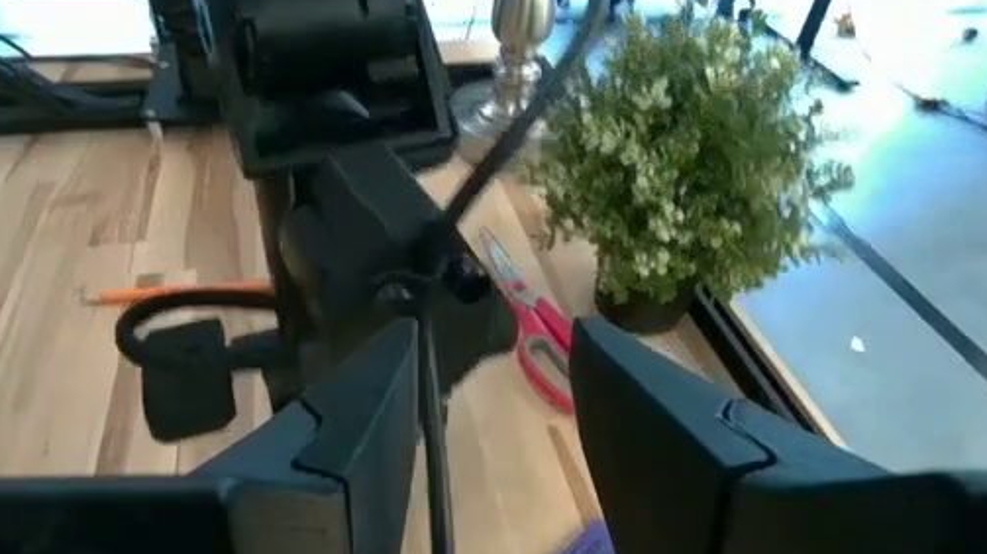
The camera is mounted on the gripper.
### Advance the TCP 11 centimeters along its approach direction: would it remain short of the potted plant?
yes

### Would the hand remain short of the red-handled scissors following a 70 centimeters forward move along its axis?
no

### For alignment with the red-handled scissors, would you move the gripper left or right?
right

### How far apart sideways are the gripper tips and the potted plant, and in what direction? Measure in cm. A rough figure will do.
right: 12 centimeters

